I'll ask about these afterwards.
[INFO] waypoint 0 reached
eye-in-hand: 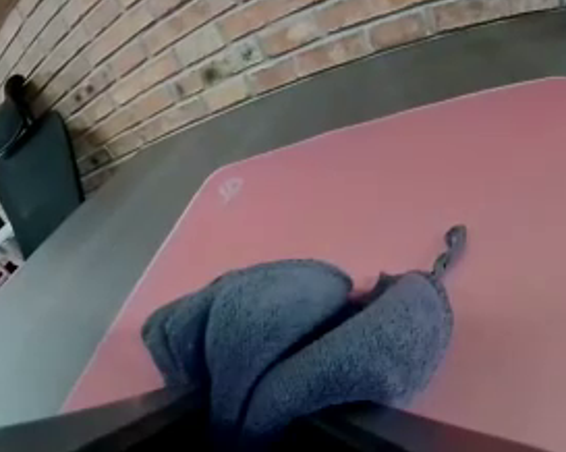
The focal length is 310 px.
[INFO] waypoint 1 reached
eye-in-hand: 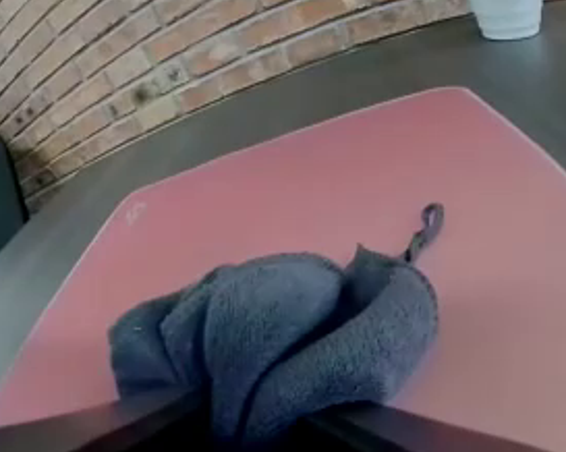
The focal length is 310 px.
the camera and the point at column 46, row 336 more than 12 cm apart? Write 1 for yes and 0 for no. 1
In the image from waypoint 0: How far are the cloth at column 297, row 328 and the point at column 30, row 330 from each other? about 33.4 cm
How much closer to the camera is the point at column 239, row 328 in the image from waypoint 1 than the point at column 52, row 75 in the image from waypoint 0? 58.5 cm
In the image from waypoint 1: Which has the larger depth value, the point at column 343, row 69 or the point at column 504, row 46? the point at column 343, row 69
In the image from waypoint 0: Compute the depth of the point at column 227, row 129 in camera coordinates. about 52.8 cm
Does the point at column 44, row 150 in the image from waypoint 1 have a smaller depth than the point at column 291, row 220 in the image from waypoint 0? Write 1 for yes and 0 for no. 0
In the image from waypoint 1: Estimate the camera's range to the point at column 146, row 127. about 66.3 cm
